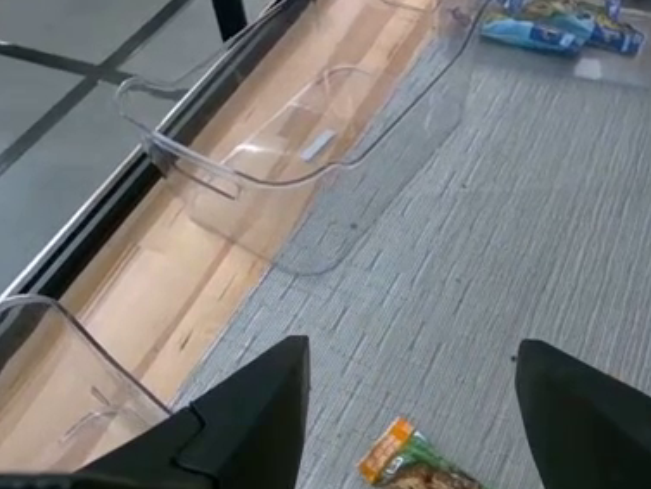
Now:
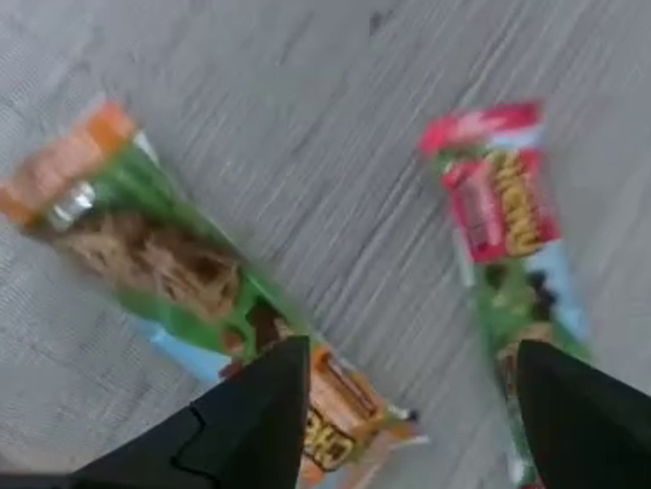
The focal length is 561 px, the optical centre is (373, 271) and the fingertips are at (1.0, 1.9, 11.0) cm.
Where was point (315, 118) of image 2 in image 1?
[496, 407]
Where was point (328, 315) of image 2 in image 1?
out of view
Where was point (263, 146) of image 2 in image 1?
[474, 428]
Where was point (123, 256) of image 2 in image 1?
[422, 487]
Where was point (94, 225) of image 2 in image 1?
[406, 474]
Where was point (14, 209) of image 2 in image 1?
[368, 472]
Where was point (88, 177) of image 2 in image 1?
[399, 453]
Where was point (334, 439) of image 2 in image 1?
out of view
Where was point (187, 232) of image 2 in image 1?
[449, 471]
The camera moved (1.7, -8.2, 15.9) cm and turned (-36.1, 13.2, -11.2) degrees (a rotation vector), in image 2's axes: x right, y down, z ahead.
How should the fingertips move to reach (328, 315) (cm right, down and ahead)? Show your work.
Match in image 1: out of view, so can't triangulate
Estimated depth ≈ 17.8 cm
Right of the camera = (x − centre x) × depth / focal length = (328 − 373) × 17.8 / 561 = -1.4 cm
Down from the camera = (y − centre y) × depth / focal length = (315 − 271) × 17.8 / 561 = 1.4 cm
Offset = (right, down, depth) − fingertips = (-1.4, 1.4, 17.8) − (1.0, 1.9, 11.0) = (-2.4, -0.5, 6.8) cm
Between the fingers? no
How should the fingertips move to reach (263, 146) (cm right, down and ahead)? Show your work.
Match in image 1: (474, 428)
Lens distortion: small
Corrected for the turn = (474, 428) rotated by (36.1, -13.2, 11.2) degrees = (344, 67)
Shift in x = 344 − 263 = 81 px
Pixels from centre = 344 − 373 = -29 px
Depth = (focal length × move right − pixels from centre × move ahead) / shift = (561 × 1.7 − (-29) × 15.9) / 81 = (953.7 − (-461.1)) / 81 = 1414.8 / 81 = 17.5 cm
Right of the camera = (x − centre x) × depth / focal length = (263 − 373) × 17.5 / 561 = -3.4 cm
Down from the camera = (y − centre y) × depth / focal length = (146 − 271) × 17.5 / 561 = -3.9 cm
Offset = (right, down, depth) − fingertips = (-3.4, -3.9, 17.5) − (1.0, 1.9, 11.0) = (-4.4, -5.8, 6.5) cm
Between the fingers? no
